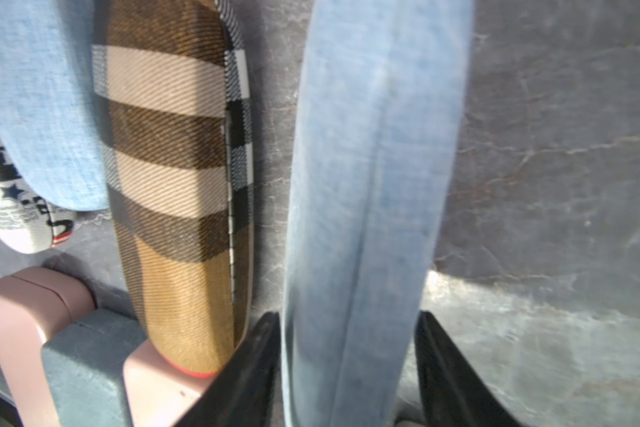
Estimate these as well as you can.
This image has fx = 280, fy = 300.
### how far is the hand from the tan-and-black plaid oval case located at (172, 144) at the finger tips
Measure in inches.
I'd put it at 3 inches.

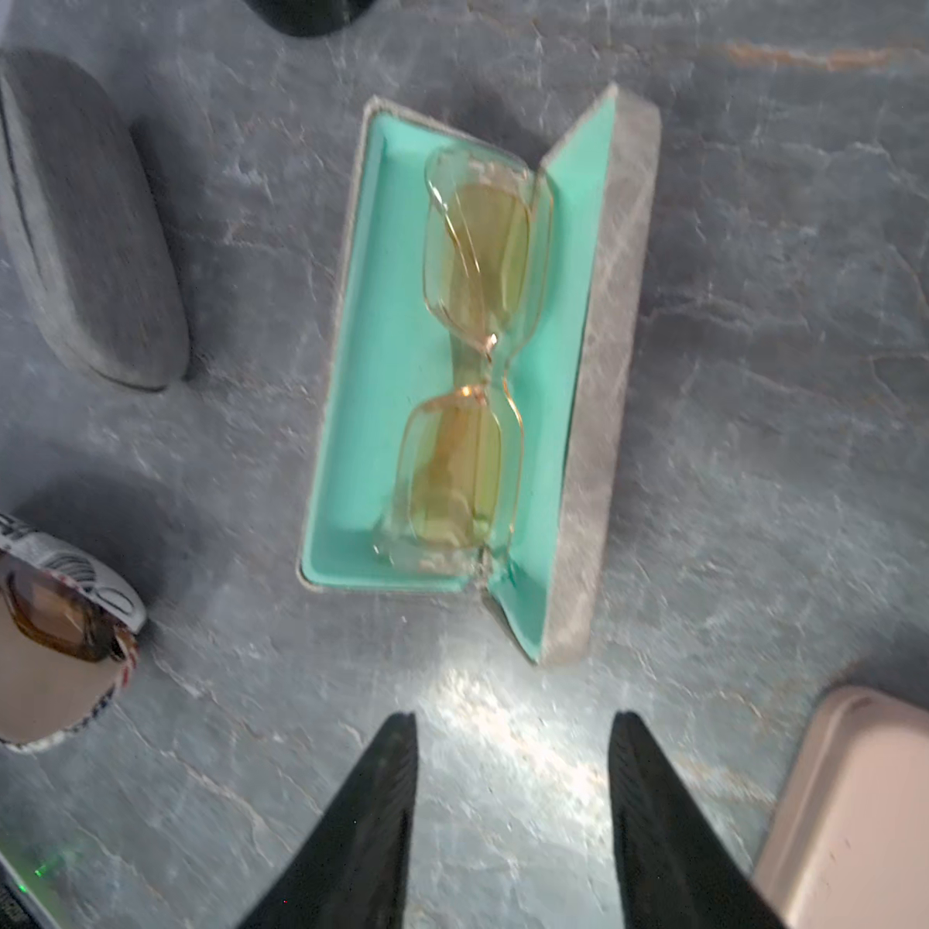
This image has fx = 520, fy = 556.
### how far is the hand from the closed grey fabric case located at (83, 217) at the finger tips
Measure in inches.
I'd put it at 11 inches.

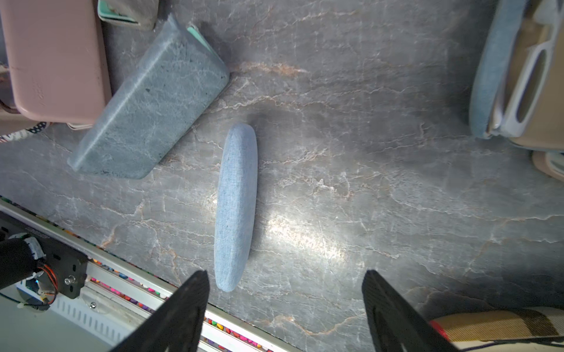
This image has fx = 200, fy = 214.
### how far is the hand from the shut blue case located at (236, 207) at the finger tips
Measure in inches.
I'd put it at 4 inches.

